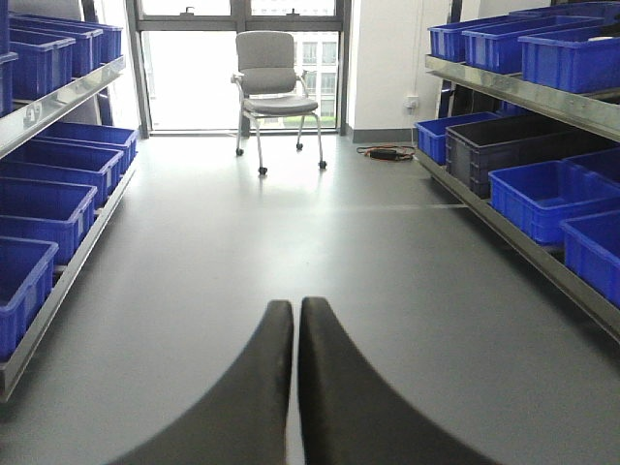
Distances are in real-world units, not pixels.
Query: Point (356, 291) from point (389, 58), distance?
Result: 235.6 cm.
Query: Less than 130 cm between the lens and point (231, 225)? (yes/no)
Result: No.
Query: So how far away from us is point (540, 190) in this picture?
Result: 207.6 cm.
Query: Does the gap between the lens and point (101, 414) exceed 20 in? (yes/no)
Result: Yes.
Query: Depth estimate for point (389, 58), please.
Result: 365.0 cm.
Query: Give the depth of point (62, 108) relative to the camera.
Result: 165.8 cm.
